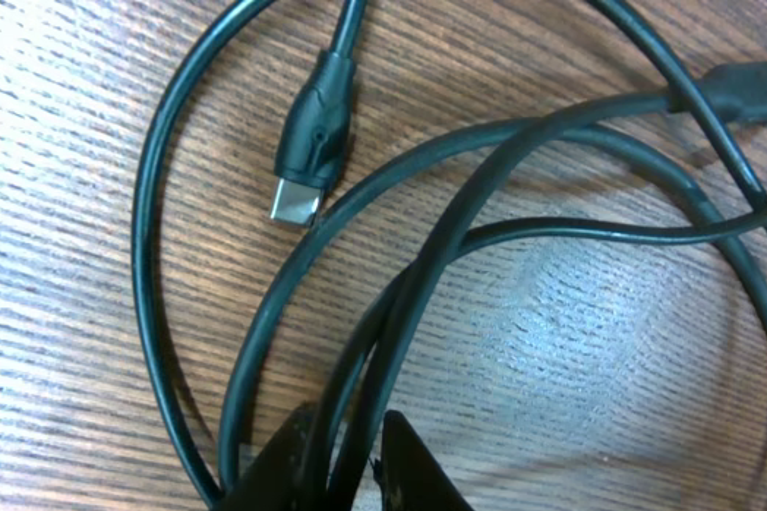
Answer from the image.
How far is the fingertip position from the black plug at [315, 132]? Roughly is fine. 2 inches
